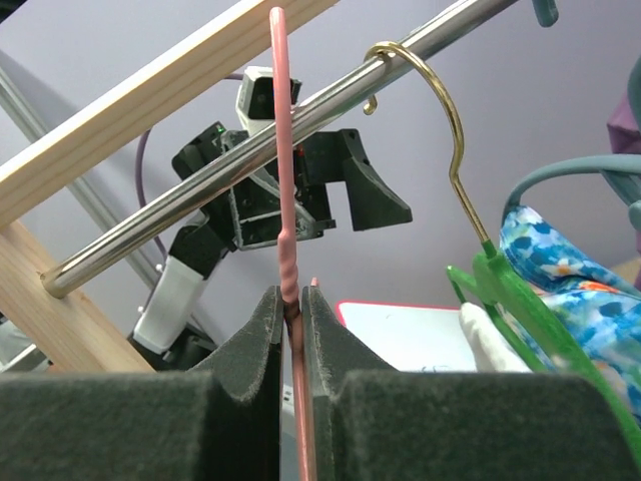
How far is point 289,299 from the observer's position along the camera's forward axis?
126mm

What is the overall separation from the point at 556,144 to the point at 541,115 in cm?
5.9

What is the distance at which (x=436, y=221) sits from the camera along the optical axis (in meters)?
0.828

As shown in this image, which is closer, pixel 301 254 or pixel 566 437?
pixel 566 437

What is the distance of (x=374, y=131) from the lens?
2.534 ft

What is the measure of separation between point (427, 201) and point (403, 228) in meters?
0.067

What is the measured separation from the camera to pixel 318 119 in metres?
0.154

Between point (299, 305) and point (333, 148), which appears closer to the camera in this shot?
point (299, 305)

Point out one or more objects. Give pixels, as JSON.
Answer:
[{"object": "pink hanger", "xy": [279, 150]}]

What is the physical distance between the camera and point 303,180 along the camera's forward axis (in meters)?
0.416

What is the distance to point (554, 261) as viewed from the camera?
336mm

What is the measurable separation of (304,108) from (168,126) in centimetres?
75.6

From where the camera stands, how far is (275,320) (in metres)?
0.109

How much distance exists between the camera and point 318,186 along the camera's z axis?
1.397 feet

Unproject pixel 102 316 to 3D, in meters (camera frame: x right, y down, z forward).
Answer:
(-0.090, 0.031, 0.174)

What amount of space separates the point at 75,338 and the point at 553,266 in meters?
0.322

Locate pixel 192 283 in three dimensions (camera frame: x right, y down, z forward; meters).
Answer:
(-0.160, 0.053, 0.536)

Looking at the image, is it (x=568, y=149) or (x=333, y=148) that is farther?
(x=568, y=149)
